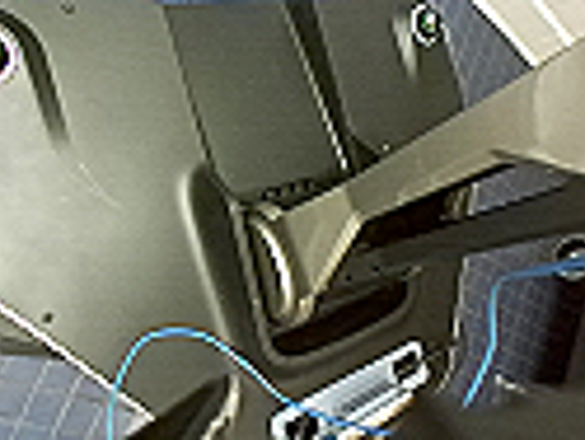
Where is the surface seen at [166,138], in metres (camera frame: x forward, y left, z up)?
(0.420, 0.127, 0.082)

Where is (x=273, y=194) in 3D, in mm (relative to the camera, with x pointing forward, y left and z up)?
(486, 22, 30)

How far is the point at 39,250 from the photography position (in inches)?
14.02

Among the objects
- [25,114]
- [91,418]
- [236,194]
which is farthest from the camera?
[91,418]

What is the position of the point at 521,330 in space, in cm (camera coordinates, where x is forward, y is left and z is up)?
(119.8, -65.4, -31.5)

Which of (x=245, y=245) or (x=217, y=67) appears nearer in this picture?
(x=245, y=245)

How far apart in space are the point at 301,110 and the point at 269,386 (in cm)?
33.0

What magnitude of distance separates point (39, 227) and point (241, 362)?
226 millimetres

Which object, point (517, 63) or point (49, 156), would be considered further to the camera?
point (517, 63)

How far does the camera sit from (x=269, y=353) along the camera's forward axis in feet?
1.34

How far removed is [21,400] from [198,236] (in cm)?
43.1

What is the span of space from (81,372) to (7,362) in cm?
10.2

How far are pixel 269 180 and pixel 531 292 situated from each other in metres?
1.06

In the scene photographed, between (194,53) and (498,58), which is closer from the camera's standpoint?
(194,53)

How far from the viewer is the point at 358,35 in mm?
552

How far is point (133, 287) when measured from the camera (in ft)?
1.27

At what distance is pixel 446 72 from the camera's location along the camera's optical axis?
619 mm

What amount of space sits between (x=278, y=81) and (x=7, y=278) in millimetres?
365

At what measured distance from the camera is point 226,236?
1.333ft

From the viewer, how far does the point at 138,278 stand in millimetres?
391

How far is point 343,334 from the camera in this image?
1.518 feet

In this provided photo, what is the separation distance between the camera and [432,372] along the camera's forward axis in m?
0.54

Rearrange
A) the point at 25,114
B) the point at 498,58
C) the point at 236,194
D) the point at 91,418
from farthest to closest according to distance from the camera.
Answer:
the point at 498,58
the point at 91,418
the point at 236,194
the point at 25,114
